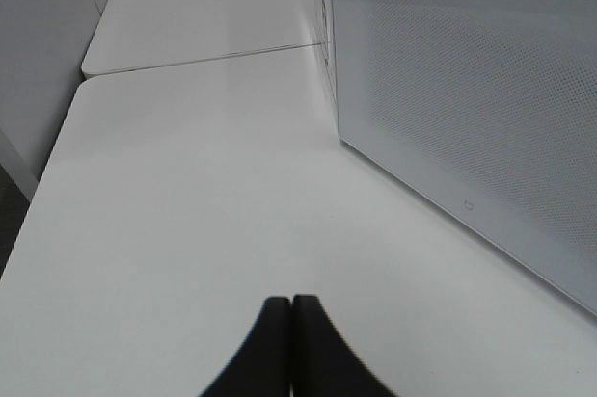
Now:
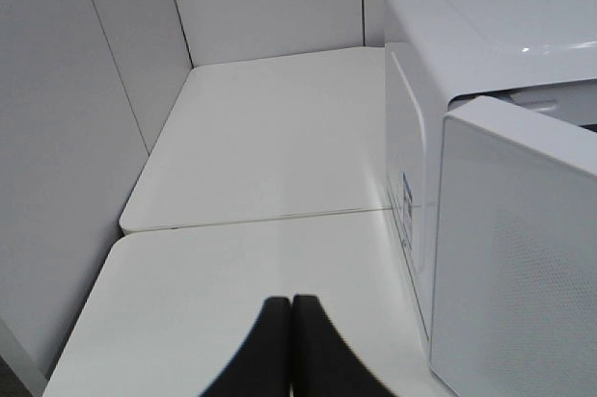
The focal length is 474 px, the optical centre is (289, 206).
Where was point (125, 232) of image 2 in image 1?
[88, 76]
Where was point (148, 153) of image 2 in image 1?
[100, 14]
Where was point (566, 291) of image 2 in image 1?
[406, 20]
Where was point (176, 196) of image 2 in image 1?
[129, 47]
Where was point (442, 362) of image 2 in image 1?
[347, 129]
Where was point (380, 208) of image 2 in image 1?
[311, 44]
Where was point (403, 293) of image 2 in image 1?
[326, 100]
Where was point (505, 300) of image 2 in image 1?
[377, 48]
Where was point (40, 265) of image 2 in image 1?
[18, 87]
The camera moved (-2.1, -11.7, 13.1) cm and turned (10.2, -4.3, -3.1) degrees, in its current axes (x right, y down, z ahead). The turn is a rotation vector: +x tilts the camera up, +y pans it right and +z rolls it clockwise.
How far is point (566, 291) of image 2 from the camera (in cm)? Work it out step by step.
Same point in image 1: (406, 20)
Lens distortion: small
With the camera's turn undone = (406, 20) rotated by (-10.2, 4.3, 3.1) degrees = (445, 116)
Disparity in y = 116 - 291 = -175 px
Pixels from centre = 116 - 206 = -90 px
Depth = (focal length × move down - pixels from centre × move ahead) / disparity = (474 × (-11.7) - (-90) × 13.1) / (-175) = (-5545.8 - (-1179)) / (-175) = -4366.8 / (-175) = 25.0 cm
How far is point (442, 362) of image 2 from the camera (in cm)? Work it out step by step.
Same point in image 1: (347, 129)
Lens distortion: small
With the camera's turn undone = (347, 129) rotated by (-10.2, 4.3, 3.1) degrees = (384, 218)
Disparity in y = 218 - 362 = -144 px
Pixels from centre = 218 - 206 = 12 px
Depth = (focal length × move down - pixels from centre × move ahead) / disparity = (474 × (-11.7) - 12 × 13.1) / (-144) = (-5545.8 - 157.2) / (-144) = -5703 / (-144) = 39.6 cm
